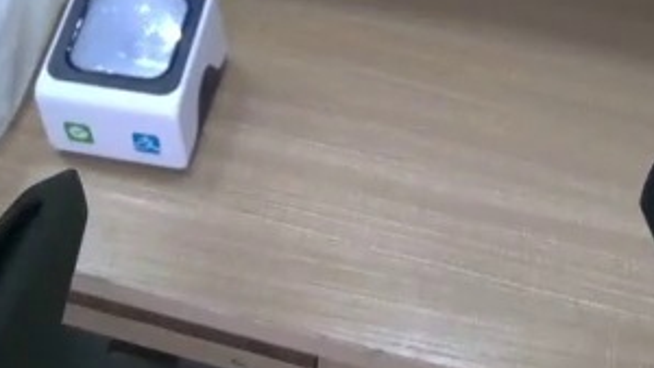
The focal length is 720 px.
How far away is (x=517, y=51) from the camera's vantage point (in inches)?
21.77

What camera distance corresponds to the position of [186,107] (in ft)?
1.46

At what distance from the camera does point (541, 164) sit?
49.5 cm

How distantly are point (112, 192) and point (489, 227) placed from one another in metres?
0.25

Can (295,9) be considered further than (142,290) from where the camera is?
Yes

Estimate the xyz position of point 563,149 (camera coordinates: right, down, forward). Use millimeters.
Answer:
(164, -24, 503)

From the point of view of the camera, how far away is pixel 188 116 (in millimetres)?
454

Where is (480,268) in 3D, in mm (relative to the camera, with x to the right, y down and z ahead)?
(96, 54, 447)

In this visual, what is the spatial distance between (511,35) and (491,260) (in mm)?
200

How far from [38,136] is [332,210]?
0.21 meters

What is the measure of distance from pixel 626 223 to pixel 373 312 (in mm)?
183

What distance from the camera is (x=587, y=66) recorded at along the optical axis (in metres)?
0.55

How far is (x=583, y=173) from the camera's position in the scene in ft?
1.62

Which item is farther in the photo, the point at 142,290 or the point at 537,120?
the point at 537,120

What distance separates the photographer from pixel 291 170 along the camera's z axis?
47.8cm

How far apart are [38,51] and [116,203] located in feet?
0.43

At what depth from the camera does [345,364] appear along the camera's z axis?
1.588ft

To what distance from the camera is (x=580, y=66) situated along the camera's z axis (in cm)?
54.9

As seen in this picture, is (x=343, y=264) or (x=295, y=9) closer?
(x=343, y=264)

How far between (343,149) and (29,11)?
0.23 m

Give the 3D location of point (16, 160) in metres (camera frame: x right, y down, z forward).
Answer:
(-0.207, -0.016, 0.470)
